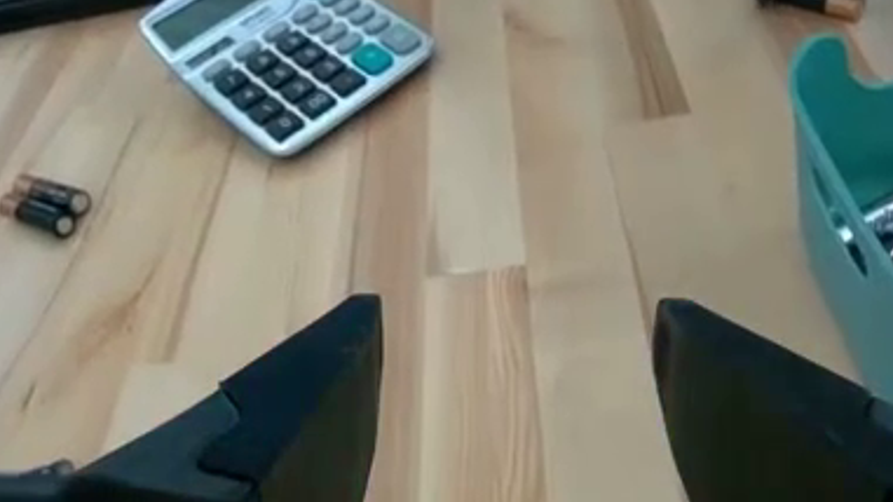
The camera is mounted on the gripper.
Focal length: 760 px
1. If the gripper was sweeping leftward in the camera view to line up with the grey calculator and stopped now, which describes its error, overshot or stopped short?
Stopped short
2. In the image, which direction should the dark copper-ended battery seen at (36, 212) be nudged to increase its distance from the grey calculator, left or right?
Left
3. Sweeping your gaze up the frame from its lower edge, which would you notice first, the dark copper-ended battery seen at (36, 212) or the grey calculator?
The dark copper-ended battery
